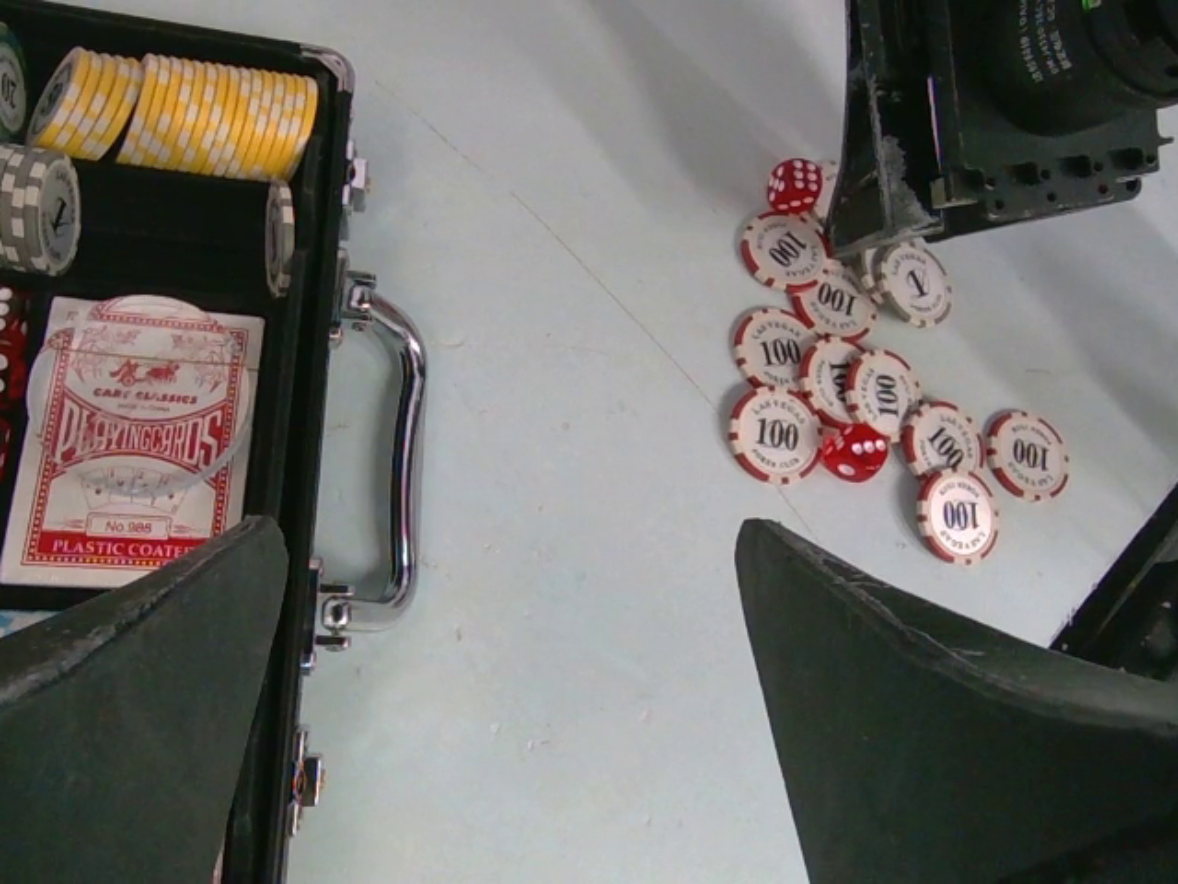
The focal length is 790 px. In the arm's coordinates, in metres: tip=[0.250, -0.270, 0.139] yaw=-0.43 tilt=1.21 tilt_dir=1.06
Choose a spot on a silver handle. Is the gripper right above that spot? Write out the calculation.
Silver handle: pixel (356, 612)
Spot straight below the gripper: (427, 613)
Gap right in the picture ~ -0.025 m
Gap up in the picture ~ -0.001 m
Picture right, in the arm's axes = (cos(yaw), sin(yaw)) = (cos(-0.43), sin(-0.43)) = (0.909, -0.417)
Picture up, in the arm's axes = (-sin(yaw), cos(yaw)) = (0.417, 0.909)
Move = gap right * picture right + gap up * picture up = -0.025 * (0.909, -0.417) + (-0.001) * (0.417, 0.909) = (-0.023, 0.010) m
Target = tip + move = (0.250, -0.270) + (-0.023, 0.010) = (0.227, -0.260) m
Distance to move = sqrt((-0.023)**2 + 0.010**2) = 0.025 m
Lined up (within 0.02 m)? 0.025 >= 0.02, so no
